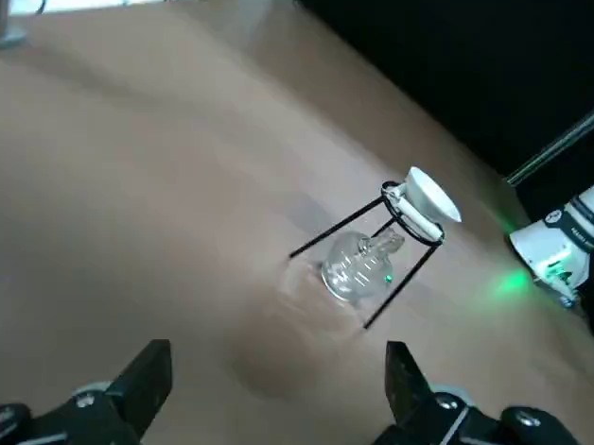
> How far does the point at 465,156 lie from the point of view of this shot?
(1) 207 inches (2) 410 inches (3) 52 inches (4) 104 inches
3
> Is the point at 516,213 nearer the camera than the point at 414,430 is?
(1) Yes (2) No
2
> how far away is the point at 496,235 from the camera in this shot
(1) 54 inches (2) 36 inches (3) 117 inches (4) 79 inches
2
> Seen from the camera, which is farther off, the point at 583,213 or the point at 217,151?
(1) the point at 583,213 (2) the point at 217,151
1
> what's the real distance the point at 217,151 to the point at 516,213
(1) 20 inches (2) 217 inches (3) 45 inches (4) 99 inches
3
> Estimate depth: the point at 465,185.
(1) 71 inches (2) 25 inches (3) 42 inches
3
